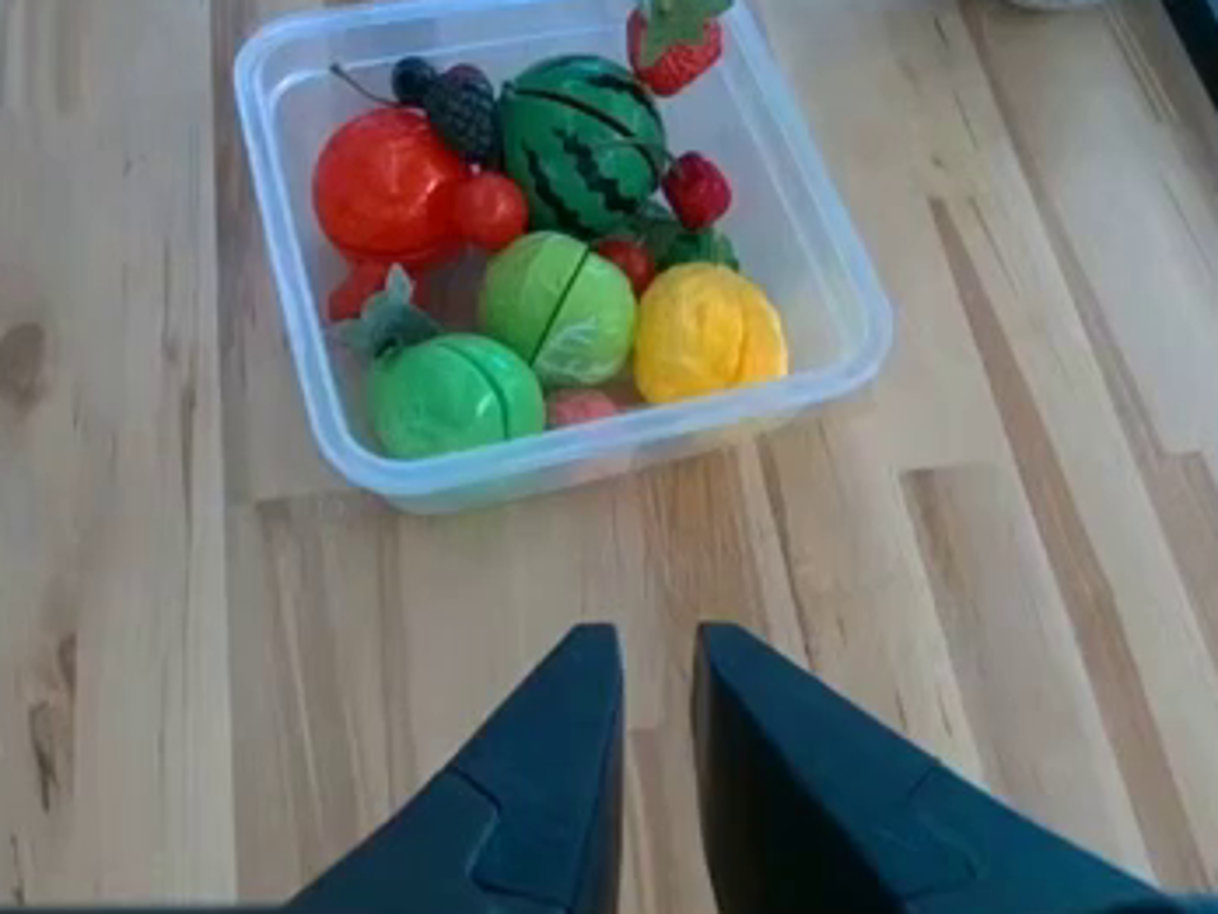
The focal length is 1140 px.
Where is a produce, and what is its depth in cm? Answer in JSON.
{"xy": [708, 327], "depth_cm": 37.3}
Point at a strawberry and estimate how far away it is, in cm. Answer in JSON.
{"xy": [677, 15], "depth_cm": 38.7}
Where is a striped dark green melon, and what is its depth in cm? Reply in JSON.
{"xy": [579, 103], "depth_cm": 37.9}
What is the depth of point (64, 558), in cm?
36.6
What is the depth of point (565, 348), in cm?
37.0
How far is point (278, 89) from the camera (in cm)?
38.7
